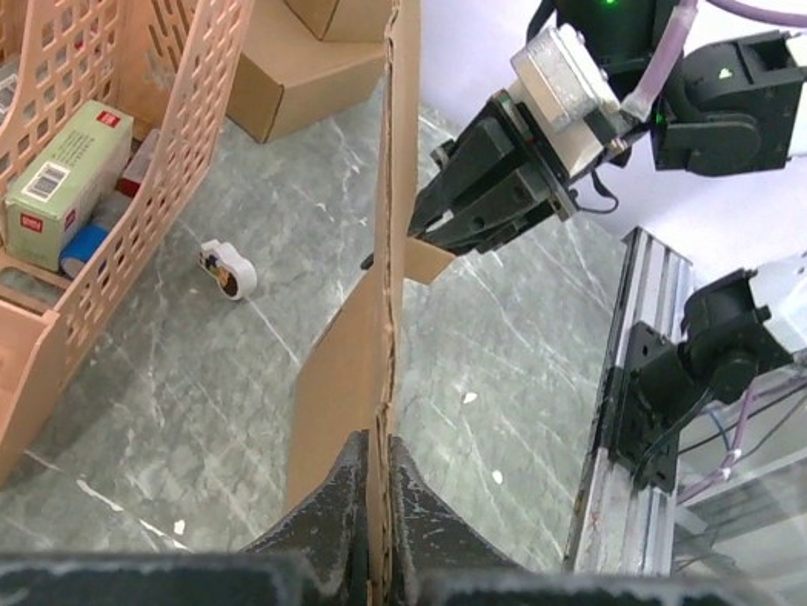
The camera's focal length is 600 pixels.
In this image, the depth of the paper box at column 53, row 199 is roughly 36.3 cm.
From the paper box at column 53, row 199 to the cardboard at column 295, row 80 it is 25.9 cm.
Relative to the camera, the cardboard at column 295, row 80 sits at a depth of 53.1 cm.
